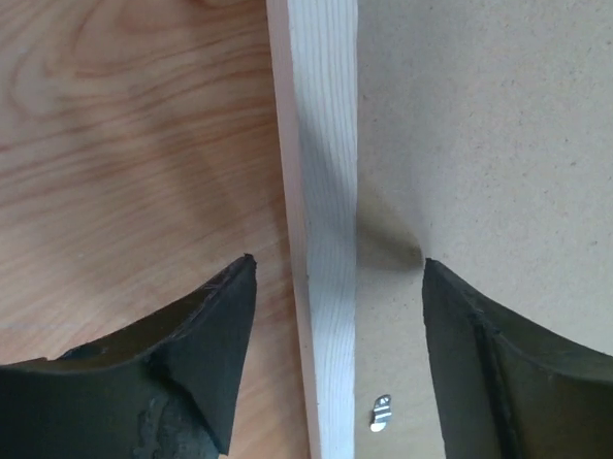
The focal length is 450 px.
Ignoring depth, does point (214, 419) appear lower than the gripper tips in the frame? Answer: Yes.
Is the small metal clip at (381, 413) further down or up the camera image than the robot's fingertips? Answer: In the camera image, the small metal clip at (381, 413) appears further down.
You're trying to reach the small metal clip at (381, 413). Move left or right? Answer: Looks like right.
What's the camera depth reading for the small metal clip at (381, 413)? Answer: I'd estimate 197 mm.
